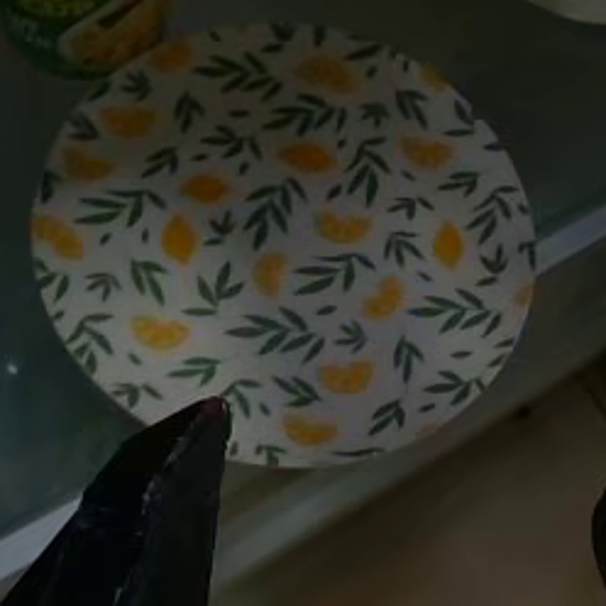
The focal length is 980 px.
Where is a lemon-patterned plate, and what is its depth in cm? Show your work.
Position in the image: (284, 228)
Edges: (54, 145), (514, 336)
Size in the image = sqrt((514 - 54)^2 + (336 - 145)^2) = 498 px
Real size: about 13.6 cm
Distance from the camera = focal length * real size / size in the image = 980 * 13.6 / 498 = 26.8 cm
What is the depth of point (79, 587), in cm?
7.4
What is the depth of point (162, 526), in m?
0.082
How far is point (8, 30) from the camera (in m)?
0.267
